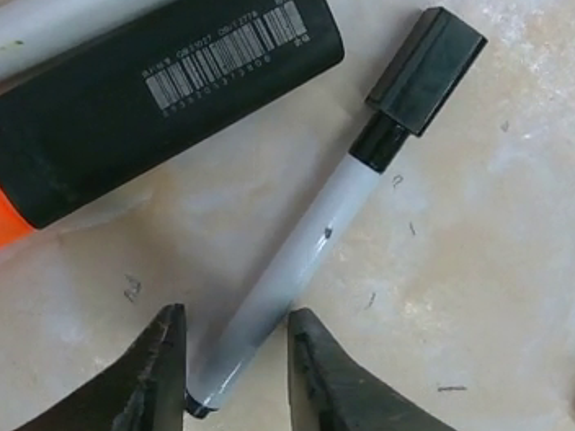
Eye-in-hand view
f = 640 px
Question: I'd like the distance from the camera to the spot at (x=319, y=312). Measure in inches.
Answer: ~6.0 in

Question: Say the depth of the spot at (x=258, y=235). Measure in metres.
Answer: ~0.147 m

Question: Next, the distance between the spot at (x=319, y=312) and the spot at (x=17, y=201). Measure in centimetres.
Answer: ~7.3 cm

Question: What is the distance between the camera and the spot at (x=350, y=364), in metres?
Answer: ~0.108 m

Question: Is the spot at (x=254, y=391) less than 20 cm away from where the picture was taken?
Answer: yes

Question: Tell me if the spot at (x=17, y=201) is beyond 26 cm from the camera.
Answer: no

